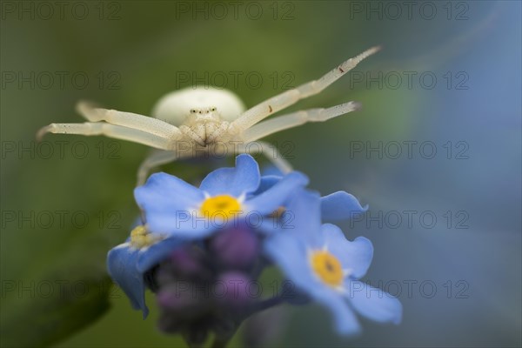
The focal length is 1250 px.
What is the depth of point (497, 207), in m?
0.083
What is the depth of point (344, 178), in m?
0.087
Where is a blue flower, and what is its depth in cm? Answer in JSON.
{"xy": [210, 199], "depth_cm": 6.0}
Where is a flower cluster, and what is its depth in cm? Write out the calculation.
Position in the image: (240, 246)
Edge pixels: (112, 249), (371, 259)
Size in the image = sqrt((371 - 112)^2 + (259 - 249)^2) = 259 px
Physical size ≈ 1.2 cm
Depth = focal length * physical size / size in the image = 1250 * 1.2 / 259 = 5.8 cm
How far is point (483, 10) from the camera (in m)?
0.088
